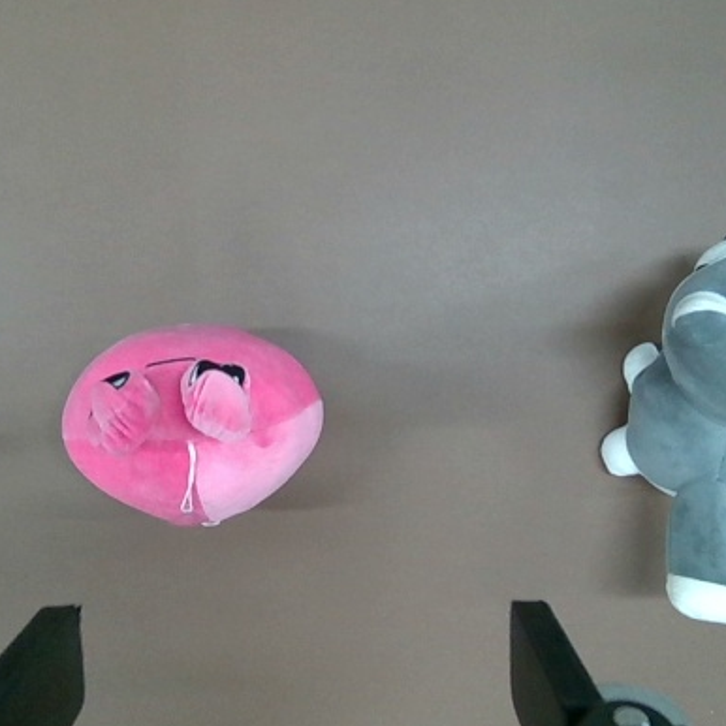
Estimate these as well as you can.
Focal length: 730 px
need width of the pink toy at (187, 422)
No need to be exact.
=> 6 inches or so.
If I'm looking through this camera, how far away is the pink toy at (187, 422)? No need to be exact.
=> Somewhere near 18 inches.
